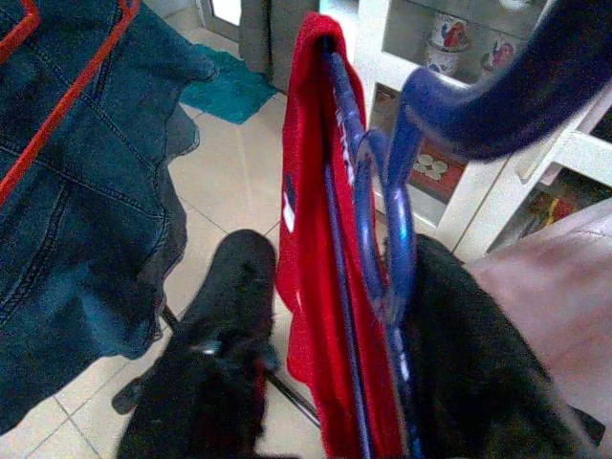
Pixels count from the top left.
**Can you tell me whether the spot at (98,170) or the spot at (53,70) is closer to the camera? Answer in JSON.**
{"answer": "spot at (53,70)"}

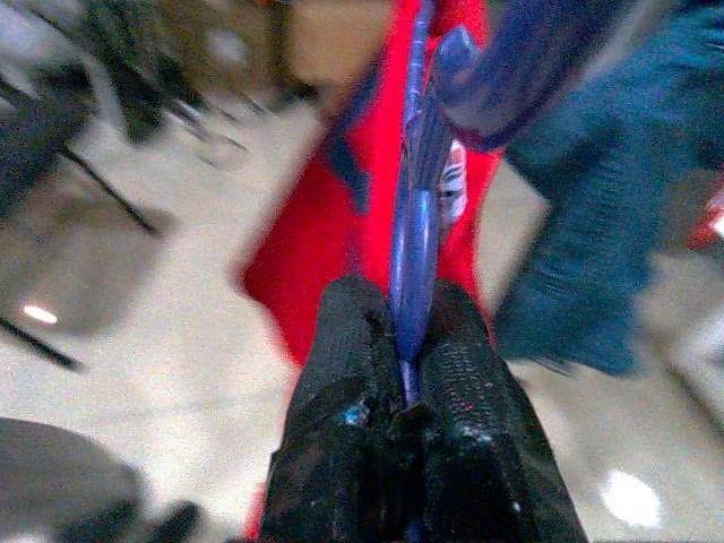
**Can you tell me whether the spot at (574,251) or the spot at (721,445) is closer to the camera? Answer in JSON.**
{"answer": "spot at (574,251)"}

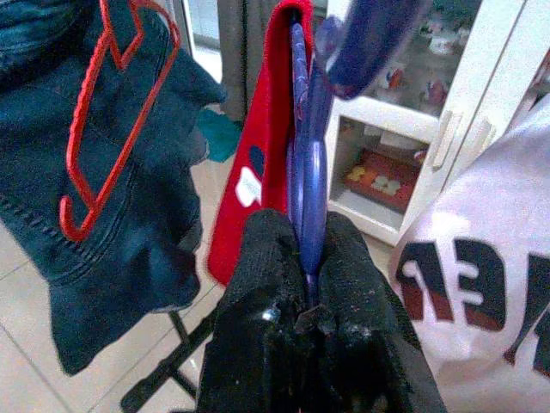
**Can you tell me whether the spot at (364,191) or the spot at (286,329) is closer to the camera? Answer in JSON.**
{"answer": "spot at (286,329)"}

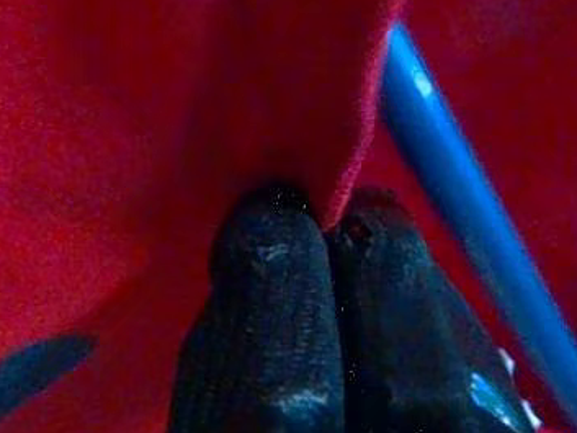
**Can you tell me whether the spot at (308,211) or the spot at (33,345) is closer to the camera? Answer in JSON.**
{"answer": "spot at (308,211)"}

